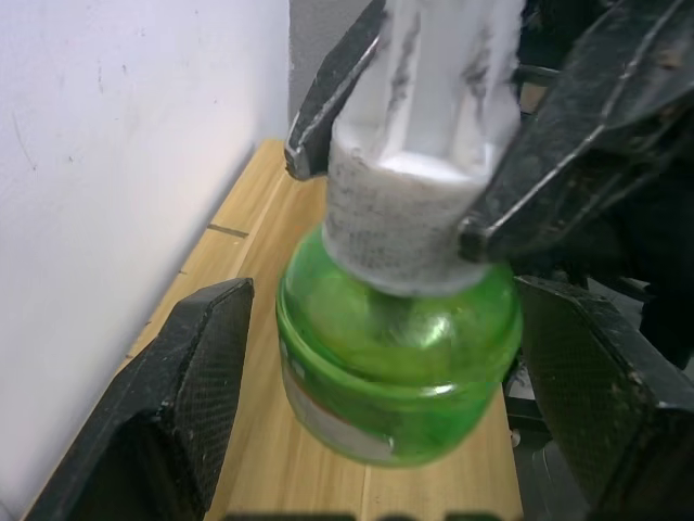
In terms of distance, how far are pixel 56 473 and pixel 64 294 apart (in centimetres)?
25.4

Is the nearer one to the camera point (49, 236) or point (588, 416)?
point (588, 416)

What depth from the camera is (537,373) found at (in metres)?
0.075

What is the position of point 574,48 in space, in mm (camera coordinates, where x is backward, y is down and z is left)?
(-63, -31, -33)

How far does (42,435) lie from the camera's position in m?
0.266

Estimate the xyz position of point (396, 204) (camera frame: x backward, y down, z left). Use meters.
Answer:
(-0.058, -0.007, -0.007)

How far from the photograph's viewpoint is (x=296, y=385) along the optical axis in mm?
84

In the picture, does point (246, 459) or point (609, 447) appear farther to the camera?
point (246, 459)

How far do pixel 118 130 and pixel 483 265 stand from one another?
305mm

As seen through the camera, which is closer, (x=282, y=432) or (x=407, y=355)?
(x=407, y=355)

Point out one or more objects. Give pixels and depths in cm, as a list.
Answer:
- green bottle (396,348): 7.1 cm

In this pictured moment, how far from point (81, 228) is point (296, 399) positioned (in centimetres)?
24.9

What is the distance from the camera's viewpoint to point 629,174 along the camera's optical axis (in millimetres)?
64

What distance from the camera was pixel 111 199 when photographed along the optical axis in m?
0.300

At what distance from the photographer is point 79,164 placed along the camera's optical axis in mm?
263

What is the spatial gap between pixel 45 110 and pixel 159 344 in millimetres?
231

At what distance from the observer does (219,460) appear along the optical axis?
0.237 feet

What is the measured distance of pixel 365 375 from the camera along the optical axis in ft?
0.236
